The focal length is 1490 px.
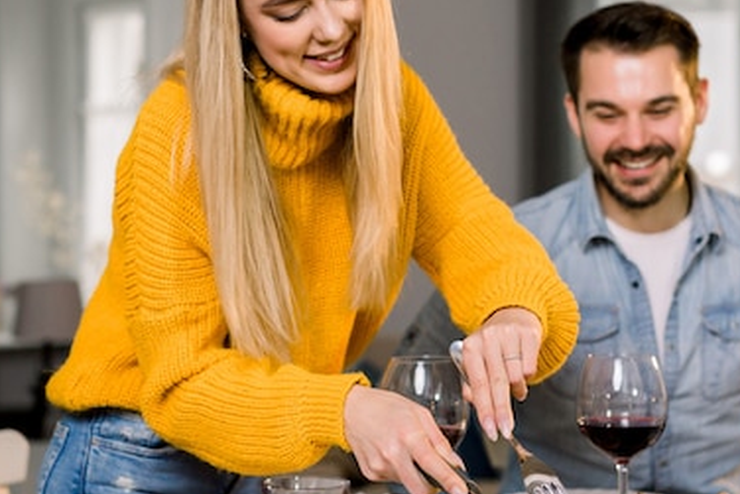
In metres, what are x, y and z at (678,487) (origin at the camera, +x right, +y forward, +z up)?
(0.49, 2.37, -0.38)

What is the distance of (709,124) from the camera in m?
6.83

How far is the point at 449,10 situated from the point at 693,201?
4.46m

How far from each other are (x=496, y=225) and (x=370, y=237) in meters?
0.22

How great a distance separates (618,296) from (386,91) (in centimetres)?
81

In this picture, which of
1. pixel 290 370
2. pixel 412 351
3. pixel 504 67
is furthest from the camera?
pixel 504 67

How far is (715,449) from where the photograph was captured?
7.79 feet

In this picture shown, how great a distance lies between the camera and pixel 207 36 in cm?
171

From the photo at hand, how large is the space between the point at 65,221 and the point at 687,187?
6.82 meters

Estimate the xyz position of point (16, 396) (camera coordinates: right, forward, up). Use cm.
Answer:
(-186, 778, -79)

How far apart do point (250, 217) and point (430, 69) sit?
5.13 m

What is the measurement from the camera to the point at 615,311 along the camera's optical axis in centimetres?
242

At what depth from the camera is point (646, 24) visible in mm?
2425

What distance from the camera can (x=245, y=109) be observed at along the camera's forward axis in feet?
5.69

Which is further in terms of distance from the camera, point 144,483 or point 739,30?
point 739,30

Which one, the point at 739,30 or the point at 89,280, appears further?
the point at 89,280

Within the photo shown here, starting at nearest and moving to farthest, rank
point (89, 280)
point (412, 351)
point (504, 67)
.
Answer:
1. point (412, 351)
2. point (504, 67)
3. point (89, 280)

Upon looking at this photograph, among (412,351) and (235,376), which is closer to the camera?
(235,376)

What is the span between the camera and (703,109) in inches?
101

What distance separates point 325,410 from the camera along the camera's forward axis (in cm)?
148

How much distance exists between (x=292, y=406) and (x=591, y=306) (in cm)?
102

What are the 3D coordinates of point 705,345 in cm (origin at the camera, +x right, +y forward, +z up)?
(53, 237, -16)

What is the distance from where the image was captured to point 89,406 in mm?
1811
